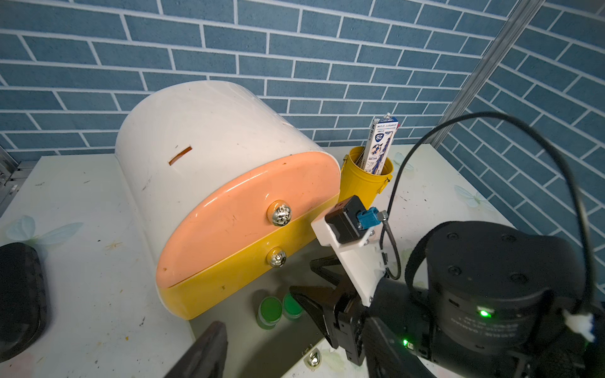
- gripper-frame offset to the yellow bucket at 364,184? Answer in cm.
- The gripper should go 14.5 centimeters right, 8.2 centimeters down and 35.0 centimeters forward.
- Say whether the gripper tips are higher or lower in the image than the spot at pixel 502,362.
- In the image, the gripper tips appear higher than the spot at pixel 502,362.
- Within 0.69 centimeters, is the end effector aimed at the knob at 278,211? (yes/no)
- No.
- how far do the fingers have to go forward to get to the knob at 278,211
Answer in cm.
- About 10.6 centimeters, forward only.
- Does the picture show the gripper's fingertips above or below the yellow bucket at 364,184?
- The gripper's fingertips appear below the yellow bucket at 364,184 in the picture.
